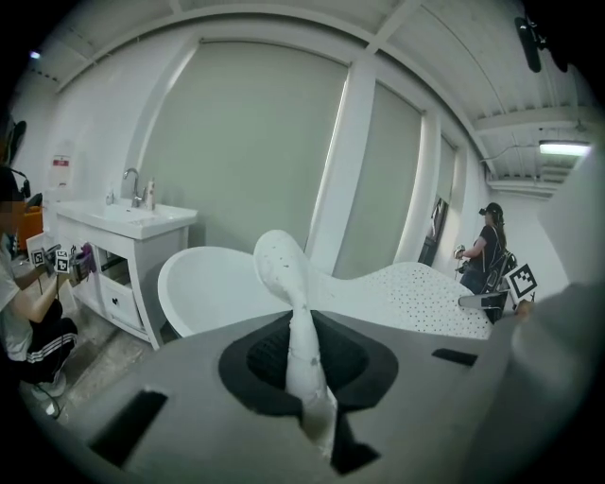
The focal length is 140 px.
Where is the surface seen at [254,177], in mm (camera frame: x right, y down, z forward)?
(-351, -467, 955)

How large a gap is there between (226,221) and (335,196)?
2.666 ft

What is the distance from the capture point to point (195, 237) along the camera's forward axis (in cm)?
95.0

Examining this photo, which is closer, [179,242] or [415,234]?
[179,242]

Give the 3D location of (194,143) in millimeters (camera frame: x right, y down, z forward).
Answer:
(-822, -744, 794)

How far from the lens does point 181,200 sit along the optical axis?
0.87m

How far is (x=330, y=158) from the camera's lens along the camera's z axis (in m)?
0.97

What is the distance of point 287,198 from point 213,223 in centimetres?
59.6

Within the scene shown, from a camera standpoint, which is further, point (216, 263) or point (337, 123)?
point (337, 123)

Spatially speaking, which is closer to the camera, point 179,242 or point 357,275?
point 179,242

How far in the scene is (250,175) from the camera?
94.5 centimetres

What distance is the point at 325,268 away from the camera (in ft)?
3.51

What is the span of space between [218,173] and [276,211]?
0.52 metres

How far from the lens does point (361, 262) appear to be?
132.8 centimetres

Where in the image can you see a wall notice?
[61,171]

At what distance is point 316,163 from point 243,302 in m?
1.10

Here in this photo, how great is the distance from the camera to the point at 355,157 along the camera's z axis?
92.8 cm

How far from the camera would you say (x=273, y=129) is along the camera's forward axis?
2.933 ft
